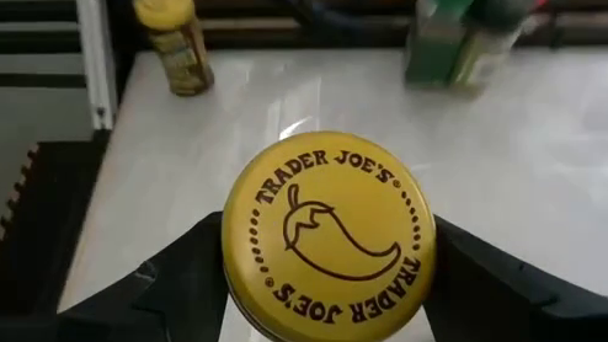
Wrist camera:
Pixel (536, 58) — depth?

44.3 cm.

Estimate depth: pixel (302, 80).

43.4 cm.

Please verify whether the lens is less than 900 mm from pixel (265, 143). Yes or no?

Yes.

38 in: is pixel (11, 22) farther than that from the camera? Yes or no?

No.

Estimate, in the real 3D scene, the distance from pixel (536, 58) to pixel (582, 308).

45.7 cm.

